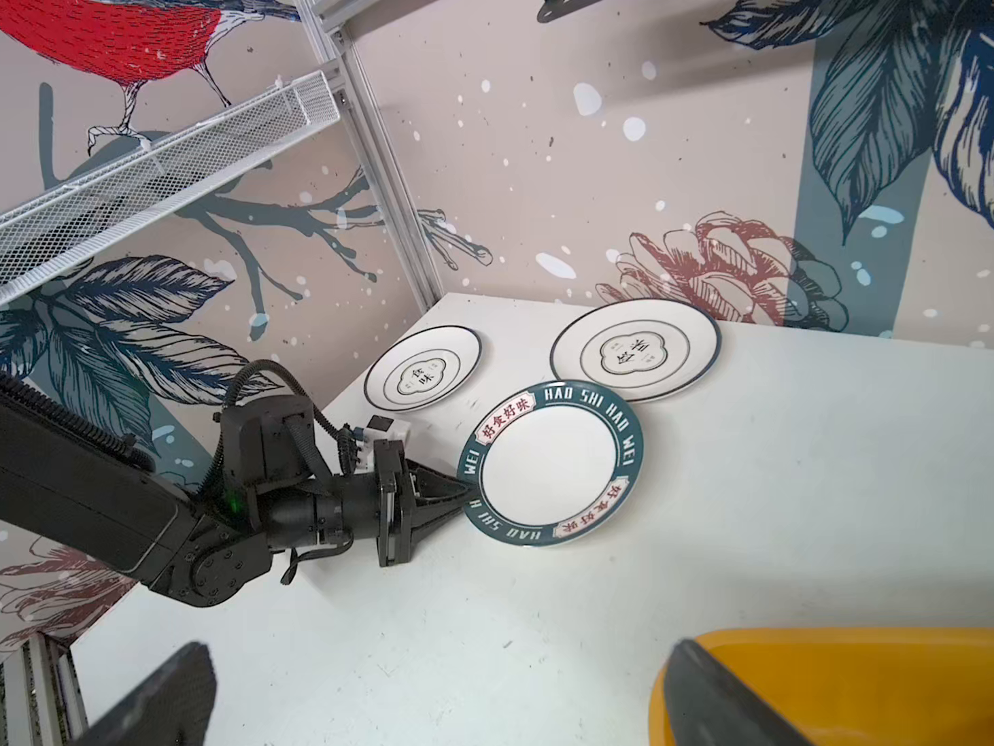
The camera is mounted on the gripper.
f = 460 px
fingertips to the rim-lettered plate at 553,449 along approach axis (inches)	13.5
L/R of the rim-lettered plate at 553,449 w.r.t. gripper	right
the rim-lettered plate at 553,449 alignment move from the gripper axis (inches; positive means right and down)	(4.5, 6.4)
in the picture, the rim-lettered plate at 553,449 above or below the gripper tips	above
